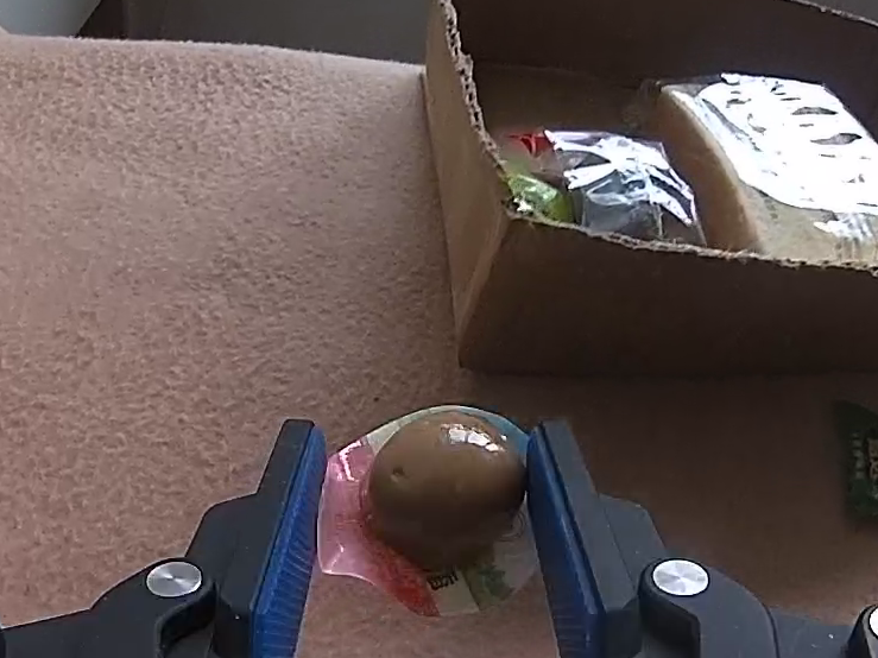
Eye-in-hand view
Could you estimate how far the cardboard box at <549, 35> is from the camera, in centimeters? 30 centimeters
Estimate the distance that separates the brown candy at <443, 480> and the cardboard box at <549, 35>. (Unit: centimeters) 24 centimeters
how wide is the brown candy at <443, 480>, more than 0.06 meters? No
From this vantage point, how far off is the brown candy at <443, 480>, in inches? 4 inches
